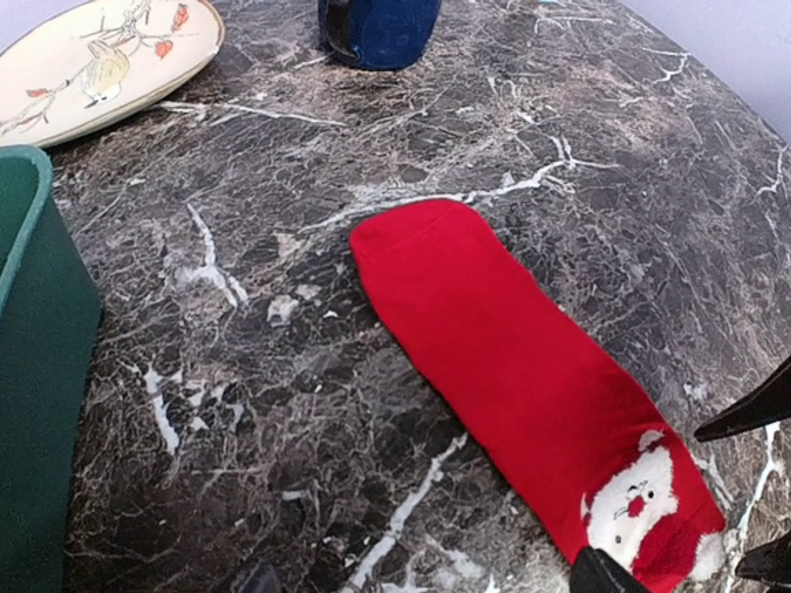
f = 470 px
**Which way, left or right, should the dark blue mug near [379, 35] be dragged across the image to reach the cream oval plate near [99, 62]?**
left

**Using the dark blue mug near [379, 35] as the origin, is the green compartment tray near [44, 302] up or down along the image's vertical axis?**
down

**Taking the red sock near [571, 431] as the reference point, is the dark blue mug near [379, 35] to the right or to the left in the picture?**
left

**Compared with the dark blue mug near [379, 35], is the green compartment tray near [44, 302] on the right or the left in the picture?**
left

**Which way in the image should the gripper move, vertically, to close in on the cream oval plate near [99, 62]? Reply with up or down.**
up

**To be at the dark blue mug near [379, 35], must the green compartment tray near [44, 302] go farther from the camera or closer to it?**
farther

